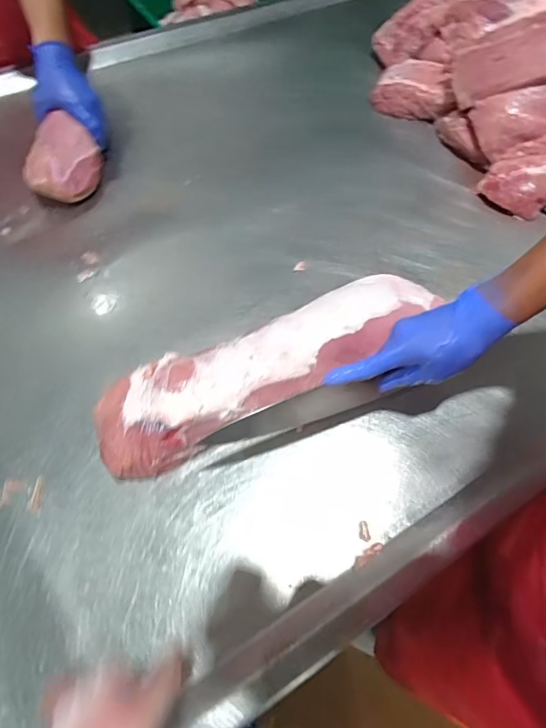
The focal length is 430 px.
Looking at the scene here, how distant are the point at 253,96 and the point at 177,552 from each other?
85.3 centimetres

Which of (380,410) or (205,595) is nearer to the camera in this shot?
(205,595)

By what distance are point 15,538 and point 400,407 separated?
46.5cm

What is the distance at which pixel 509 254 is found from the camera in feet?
2.225

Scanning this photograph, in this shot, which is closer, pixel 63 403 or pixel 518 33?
pixel 63 403

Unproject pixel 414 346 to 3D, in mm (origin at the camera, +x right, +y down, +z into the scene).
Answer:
(146, -18, 445)

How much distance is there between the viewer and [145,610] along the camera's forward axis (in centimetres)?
43.1

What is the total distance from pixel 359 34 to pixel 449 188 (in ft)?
1.745

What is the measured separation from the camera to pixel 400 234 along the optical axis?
2.335 ft

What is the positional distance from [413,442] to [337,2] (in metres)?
1.135

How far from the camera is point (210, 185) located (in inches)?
29.62

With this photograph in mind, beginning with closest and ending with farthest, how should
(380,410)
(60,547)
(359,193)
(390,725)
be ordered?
(60,547) < (380,410) < (359,193) < (390,725)

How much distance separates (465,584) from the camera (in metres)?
0.652

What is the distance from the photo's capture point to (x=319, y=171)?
778 mm

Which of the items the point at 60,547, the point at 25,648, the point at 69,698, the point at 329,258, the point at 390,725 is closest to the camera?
the point at 69,698

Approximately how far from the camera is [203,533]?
47.0 cm

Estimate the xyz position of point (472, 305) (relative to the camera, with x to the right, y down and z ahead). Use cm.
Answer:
(20.1, -5.9, 43.4)

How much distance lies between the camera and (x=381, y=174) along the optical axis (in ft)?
2.571

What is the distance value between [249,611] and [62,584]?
0.640ft

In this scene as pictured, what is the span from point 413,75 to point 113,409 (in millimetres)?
845

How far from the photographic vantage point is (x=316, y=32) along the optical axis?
1045 mm

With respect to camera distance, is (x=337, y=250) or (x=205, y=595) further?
(x=337, y=250)

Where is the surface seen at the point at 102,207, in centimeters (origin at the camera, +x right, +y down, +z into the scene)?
(-27.9, -25.6, 71.5)
